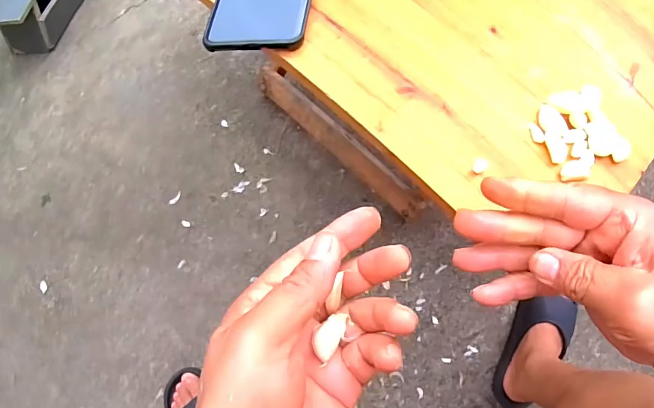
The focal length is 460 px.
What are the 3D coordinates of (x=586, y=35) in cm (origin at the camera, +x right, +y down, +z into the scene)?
(21.5, -16.3, 34.4)

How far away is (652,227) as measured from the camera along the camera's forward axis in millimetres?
191

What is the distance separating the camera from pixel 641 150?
311 mm

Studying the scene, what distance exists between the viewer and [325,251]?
22.7cm

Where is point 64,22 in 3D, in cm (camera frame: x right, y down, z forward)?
(-65.6, -46.9, 92.9)

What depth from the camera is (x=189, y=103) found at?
90.1 cm

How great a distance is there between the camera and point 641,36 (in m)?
0.35

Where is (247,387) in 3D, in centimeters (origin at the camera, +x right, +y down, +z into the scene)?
(-3.6, 7.5, 18.2)

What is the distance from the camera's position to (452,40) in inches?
13.31

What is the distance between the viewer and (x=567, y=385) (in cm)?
49.8

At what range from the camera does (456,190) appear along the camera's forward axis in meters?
0.30

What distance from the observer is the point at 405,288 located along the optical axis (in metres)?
0.78
